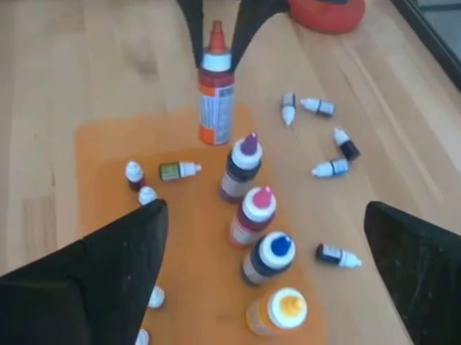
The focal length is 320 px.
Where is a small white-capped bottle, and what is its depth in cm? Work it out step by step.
Location: (331, 169)
Edge pixels: (311, 172), (349, 165)
Apparent size = sqrt((349 - 311)**2 + (172 - 165)**2) = 39 px
Actual size ~ 4.8 cm
Distance from the camera = focal length * actual size / apparent size = 320 * 4.8 / 39 = 39.4 cm
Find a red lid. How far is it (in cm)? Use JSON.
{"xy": [333, 18], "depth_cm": 54.4}
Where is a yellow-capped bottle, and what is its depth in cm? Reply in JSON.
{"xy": [276, 314], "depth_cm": 24.0}
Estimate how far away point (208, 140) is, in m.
0.341
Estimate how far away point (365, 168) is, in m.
0.431
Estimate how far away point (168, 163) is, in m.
0.393
